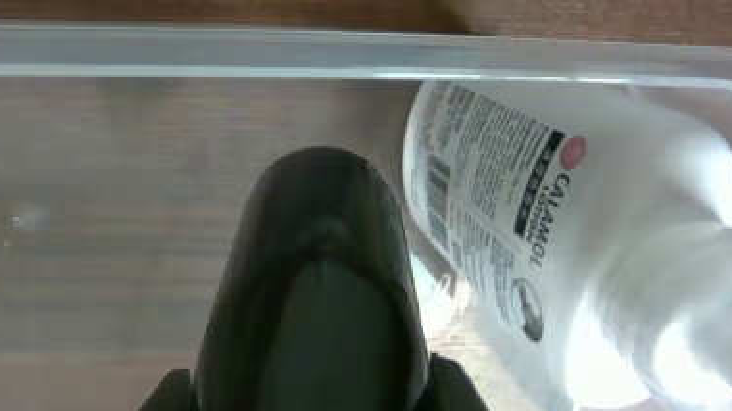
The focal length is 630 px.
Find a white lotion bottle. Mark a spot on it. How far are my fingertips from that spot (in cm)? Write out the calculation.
Where the fingertips would meet: pixel (273, 403), depth ≈ 9.5 cm
White lotion bottle: pixel (573, 185), depth ≈ 11.8 cm
Forward = object depth − fingertip depth = 11.8 − 9.5 = 2.3 cm
Right of the fingertips ≈ 5.7 cm
Down from the fingertips ≈ -3.3 cm
Straight-line distance = √(forward² + right² + down²) = √(2.3² + 5.7² + (-3.3)²) = 7.0 cm
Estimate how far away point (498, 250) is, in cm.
14.2
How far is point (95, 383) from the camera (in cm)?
22.4
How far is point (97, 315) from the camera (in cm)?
21.4
